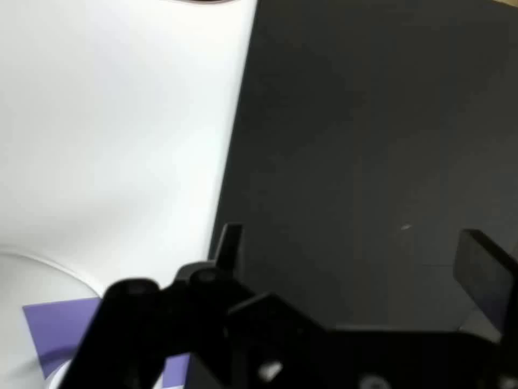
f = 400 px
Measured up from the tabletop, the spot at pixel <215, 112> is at 0 mm.
